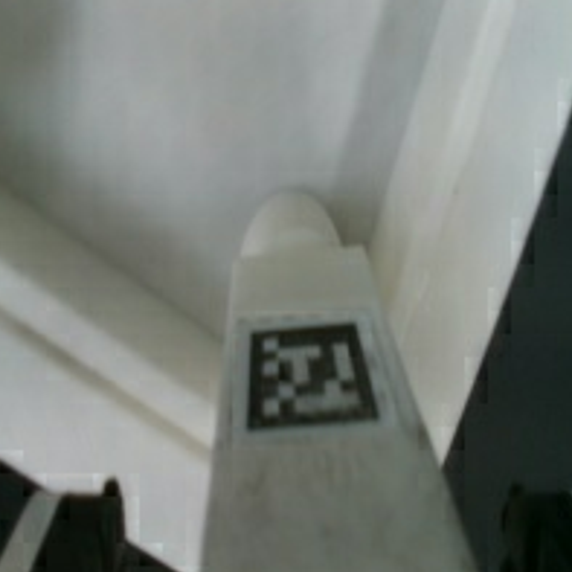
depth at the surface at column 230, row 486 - 6.1 cm
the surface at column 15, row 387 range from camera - 11.1 cm
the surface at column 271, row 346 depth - 8.2 cm
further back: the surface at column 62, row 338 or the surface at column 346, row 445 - the surface at column 62, row 338
